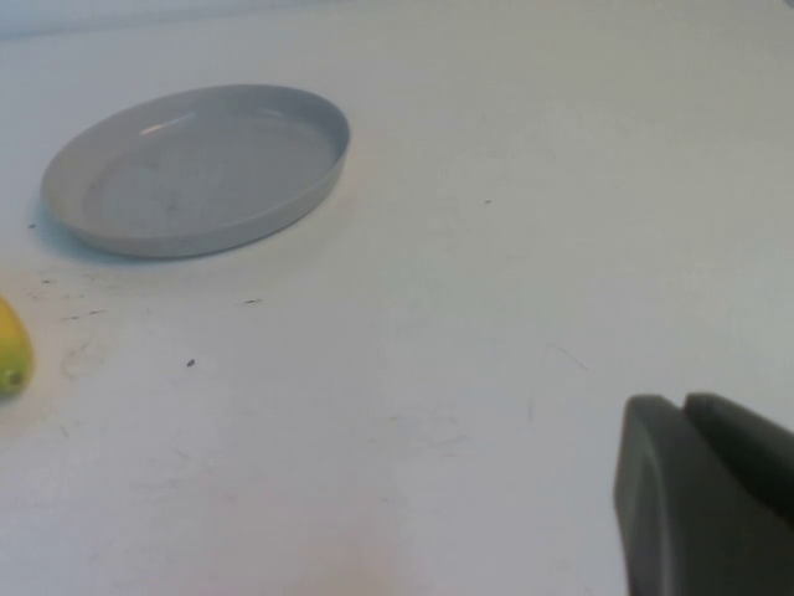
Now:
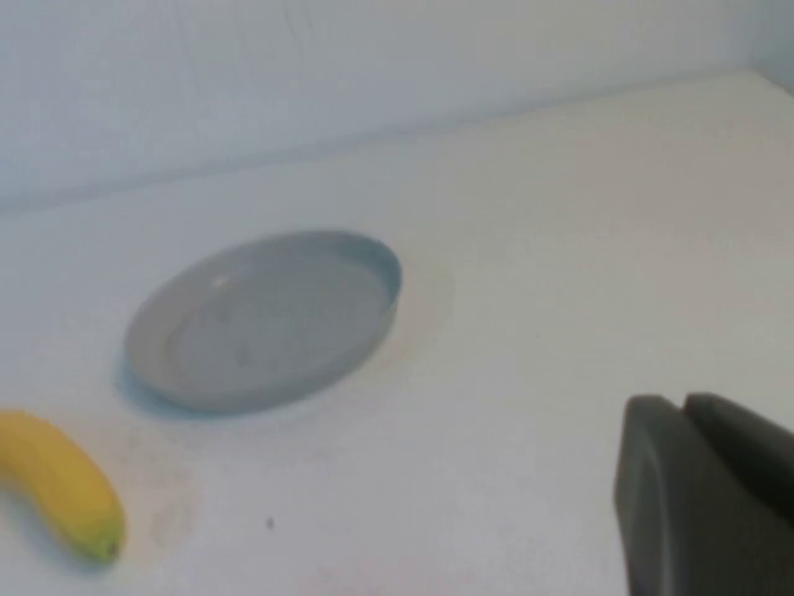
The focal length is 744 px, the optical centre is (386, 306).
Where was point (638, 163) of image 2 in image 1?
[602, 45]
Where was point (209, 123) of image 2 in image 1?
out of view
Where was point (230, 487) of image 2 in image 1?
[149, 331]
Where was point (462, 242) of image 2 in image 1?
[413, 110]
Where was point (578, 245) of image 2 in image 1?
[532, 121]
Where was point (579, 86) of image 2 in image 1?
out of view
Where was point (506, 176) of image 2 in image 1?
[466, 48]
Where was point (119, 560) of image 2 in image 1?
[26, 394]
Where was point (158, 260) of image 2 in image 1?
[86, 103]
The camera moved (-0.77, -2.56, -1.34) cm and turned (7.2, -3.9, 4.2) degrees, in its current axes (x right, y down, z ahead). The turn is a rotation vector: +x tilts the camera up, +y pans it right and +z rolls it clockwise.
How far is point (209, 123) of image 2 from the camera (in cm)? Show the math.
Match in image 1: out of view, so can't triangulate
Depth by eye ≈ 70.2 cm
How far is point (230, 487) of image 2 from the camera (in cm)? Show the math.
Match in image 1: (149, 331)
Lens distortion: small
Corrected for the turn = (149, 331) rotated by (-7.2, 3.9, -4.2) degrees = (207, 440)
Disparity in y = 440 - 487 = -47 px
Pixels from centre = 440 - 306 = 134 px
Depth = (focal length · move down - pixels from centre · move ahead) / disparity = (744 · (-2.56) - 134 · (-1.34)) / (-47) = (-1904.64 - (-179.56)) / (-47) = -1725.08 / (-47) = 36.7 cm
